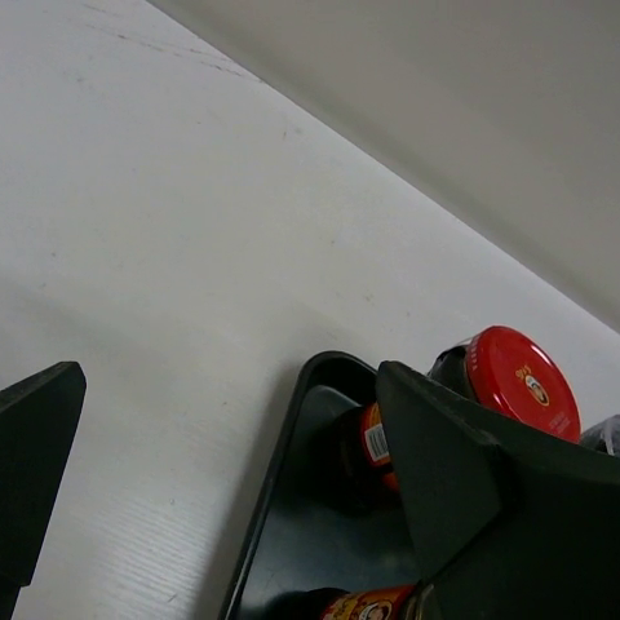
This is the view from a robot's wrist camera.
The tray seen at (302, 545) sits on which side of the fingers, left or right? Answer: Right
